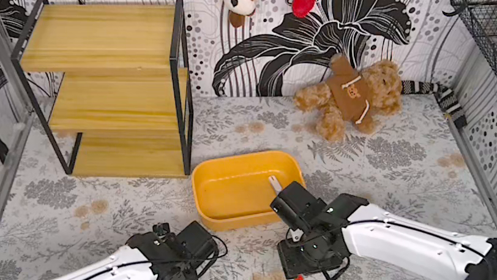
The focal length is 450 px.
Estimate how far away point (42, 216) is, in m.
1.010
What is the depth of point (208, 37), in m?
1.132
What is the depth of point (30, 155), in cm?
112.3
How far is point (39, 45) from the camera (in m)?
0.881
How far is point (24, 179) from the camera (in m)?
1.075
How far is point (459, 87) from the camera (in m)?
1.211
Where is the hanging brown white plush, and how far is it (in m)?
(240, 2), 0.962 m
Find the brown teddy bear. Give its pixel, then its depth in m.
(353, 96), 1.133 m
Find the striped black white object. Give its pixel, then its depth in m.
(446, 97), 1.231 m
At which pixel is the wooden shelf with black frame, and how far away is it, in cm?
(125, 68), 80.7 cm
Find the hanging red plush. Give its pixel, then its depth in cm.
(304, 0), 96.3 cm
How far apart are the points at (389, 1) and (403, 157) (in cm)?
37.8
